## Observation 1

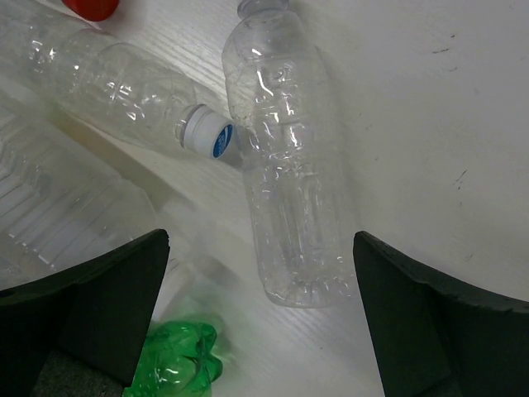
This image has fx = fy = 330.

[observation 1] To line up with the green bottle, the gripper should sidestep left.
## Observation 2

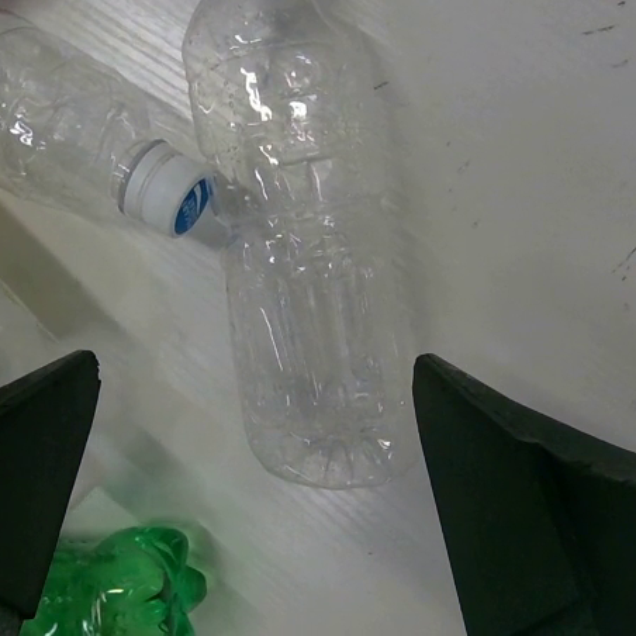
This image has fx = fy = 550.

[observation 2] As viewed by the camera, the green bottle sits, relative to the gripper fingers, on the left.
